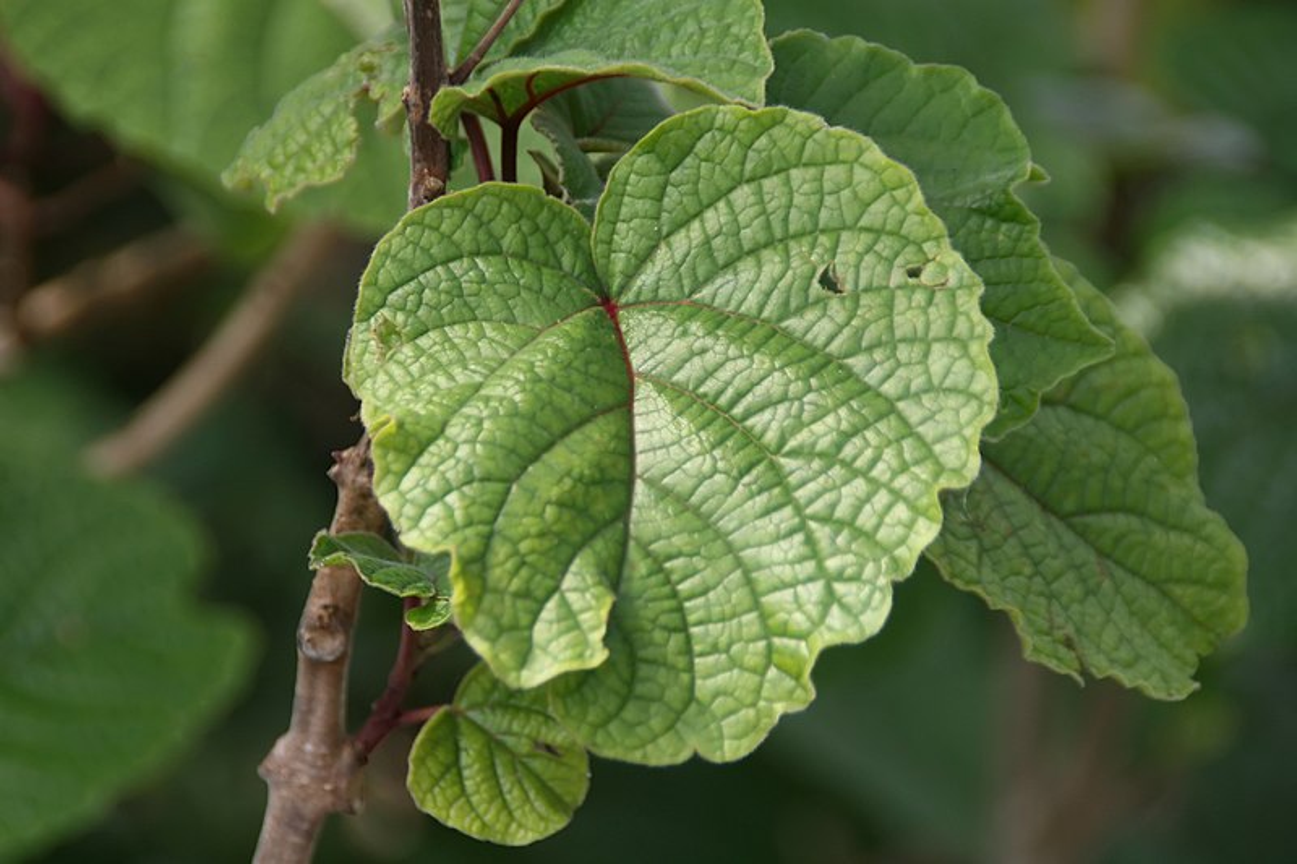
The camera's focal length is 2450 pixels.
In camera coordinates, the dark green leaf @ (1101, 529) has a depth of 485 millimeters.
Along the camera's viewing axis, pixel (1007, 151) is 466 millimeters out.
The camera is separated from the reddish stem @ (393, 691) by 451 millimeters.
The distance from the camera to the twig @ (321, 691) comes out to 450 millimeters.
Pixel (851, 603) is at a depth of 404 millimeters.
